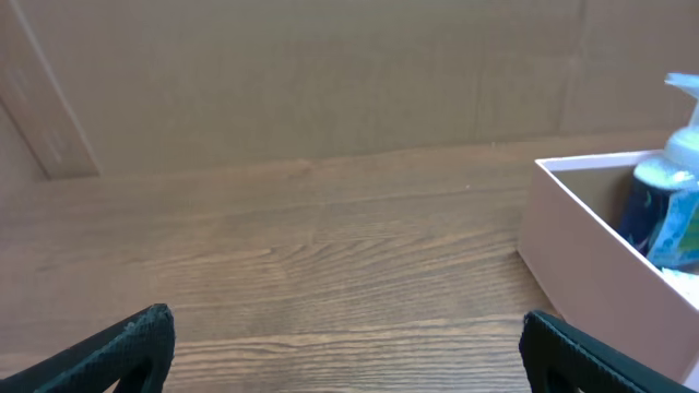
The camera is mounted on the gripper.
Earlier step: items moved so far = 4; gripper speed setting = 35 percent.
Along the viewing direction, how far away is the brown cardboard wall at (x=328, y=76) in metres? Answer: 0.552 m
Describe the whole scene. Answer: A brown wood-grain surface fills most of the view, with a plain brown panel standing behind it. On the right, an open, pale-sided box holds a bottle with a pump top and a blue label, partly cut off by the edge of the photo. Two dark, ridged gripper fingers reach in from the lower corners with nothing between them.
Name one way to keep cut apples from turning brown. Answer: Toss the slices in a little lemon juice.
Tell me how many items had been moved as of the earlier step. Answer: 4 items had been moved.
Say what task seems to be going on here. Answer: The gripper is held open over a mostly empty wooden surface, perhaps about to pick or place something near the box, though the exact task isn't clear.
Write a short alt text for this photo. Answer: Two dark gripper fingers over a wood-grain surface, with a pump bottle in an open box at the right edge.
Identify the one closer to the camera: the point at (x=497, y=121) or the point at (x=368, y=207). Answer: The point at (x=368, y=207)
